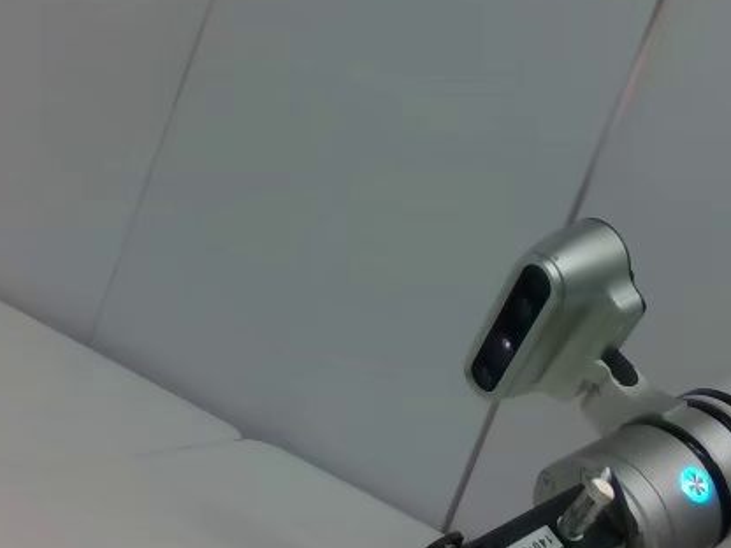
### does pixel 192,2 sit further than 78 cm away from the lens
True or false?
true

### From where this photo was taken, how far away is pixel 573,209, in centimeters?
86.2 cm

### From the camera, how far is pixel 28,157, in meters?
1.042 m

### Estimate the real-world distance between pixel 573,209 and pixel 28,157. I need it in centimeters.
53.3 cm

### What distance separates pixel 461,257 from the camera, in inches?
35.0 in

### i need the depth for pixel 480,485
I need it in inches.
34.4 in

